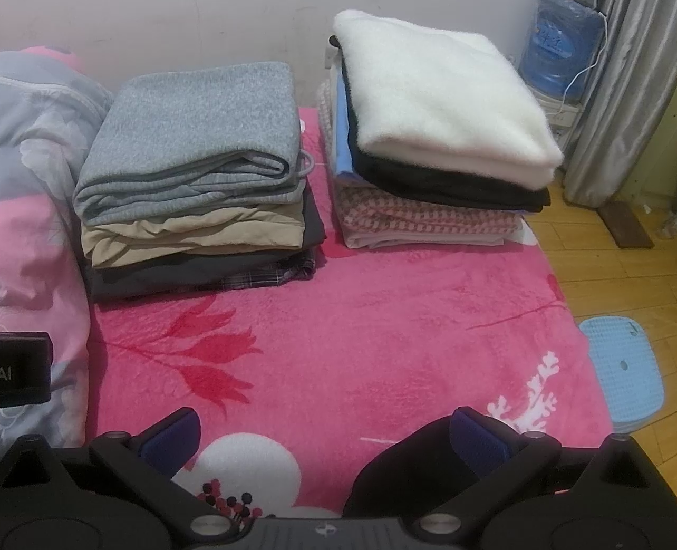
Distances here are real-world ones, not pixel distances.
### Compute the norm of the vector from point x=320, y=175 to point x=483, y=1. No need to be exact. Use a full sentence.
The distance separating point x=320, y=175 and point x=483, y=1 is roughly 1042 mm.

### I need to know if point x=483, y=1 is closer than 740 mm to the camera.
no

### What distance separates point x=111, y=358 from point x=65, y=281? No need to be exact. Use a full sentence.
The real-world distance between point x=111, y=358 and point x=65, y=281 is approximately 108 mm.

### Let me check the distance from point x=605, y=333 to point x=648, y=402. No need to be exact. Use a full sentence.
The actual distance between point x=605, y=333 and point x=648, y=402 is close to 180 mm.

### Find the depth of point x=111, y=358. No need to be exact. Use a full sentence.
Point x=111, y=358 is at a depth of 409 mm.

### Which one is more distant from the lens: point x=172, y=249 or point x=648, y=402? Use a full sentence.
Comparing point x=172, y=249 with point x=648, y=402, the object at greater depth is point x=648, y=402.

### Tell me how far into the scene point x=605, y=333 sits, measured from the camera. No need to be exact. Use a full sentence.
Seen from the camera, point x=605, y=333 lies at a depth of 693 mm.

